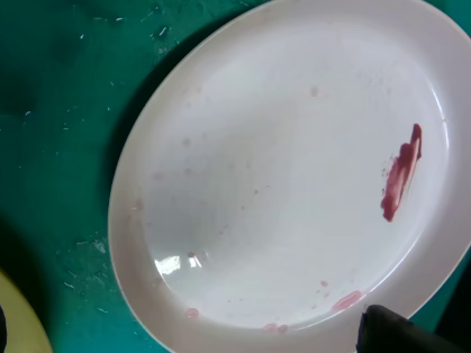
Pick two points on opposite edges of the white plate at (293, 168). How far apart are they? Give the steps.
True size ~ 18.4 cm
Edges: (151, 334), (458, 27)
Apparent size = sqrt((458 - 151)**2 + (334 - 27)**2) = 434 px
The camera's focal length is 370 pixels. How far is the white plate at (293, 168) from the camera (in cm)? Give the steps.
Depth = focal length * true size / apparent size = 370 * 18.4 / 434 = 15.7 cm
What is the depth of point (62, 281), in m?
0.172
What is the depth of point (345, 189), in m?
0.181
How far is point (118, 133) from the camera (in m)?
0.151
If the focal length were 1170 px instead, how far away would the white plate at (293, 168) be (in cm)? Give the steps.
Depth = focal length * true size / apparent size = 1170 * 18.4 / 434 = 49.6 cm
